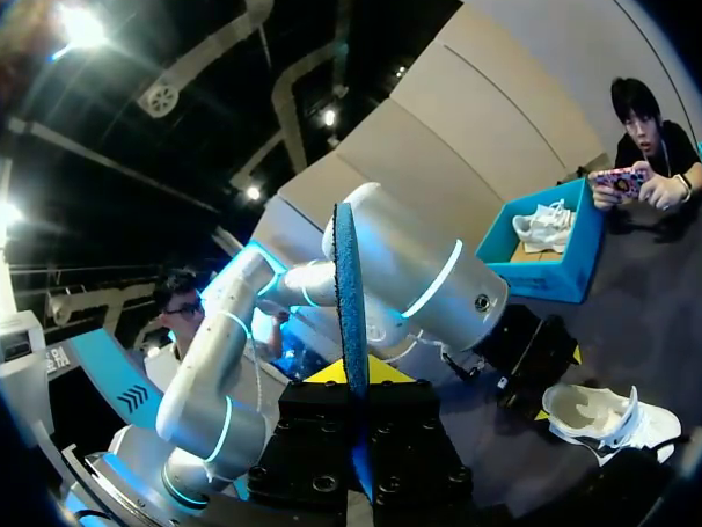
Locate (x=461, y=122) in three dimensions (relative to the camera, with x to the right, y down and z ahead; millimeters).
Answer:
(1011, -1322, 1822)

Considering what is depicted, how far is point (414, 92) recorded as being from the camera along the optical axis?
6.078 feet

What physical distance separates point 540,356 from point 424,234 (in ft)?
0.594

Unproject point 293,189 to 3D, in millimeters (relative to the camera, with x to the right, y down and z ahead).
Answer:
(-455, -585, 1833)

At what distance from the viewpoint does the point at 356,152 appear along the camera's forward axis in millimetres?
2110

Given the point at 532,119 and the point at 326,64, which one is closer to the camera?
the point at 532,119

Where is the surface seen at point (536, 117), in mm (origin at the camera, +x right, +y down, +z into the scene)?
(1595, -1289, 1366)

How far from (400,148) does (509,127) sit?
3.522 feet

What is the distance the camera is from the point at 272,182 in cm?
547.8

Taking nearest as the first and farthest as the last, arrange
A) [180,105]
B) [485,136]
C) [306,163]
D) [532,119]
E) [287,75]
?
[532,119] < [485,136] < [180,105] < [287,75] < [306,163]

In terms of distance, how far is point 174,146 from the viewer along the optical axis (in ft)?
9.802

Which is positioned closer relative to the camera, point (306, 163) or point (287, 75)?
point (287, 75)

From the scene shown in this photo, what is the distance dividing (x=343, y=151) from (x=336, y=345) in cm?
178.8

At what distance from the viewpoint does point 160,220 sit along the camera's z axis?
3.742 meters

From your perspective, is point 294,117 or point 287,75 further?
point 294,117

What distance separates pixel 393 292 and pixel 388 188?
2.065 m

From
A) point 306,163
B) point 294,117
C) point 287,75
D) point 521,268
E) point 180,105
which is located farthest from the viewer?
point 306,163

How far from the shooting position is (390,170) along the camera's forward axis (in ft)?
6.919

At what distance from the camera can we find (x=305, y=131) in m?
5.130

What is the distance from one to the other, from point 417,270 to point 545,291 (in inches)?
19.64

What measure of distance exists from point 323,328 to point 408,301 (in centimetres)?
189.6

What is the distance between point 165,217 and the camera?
3831mm

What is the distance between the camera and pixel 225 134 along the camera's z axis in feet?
12.168
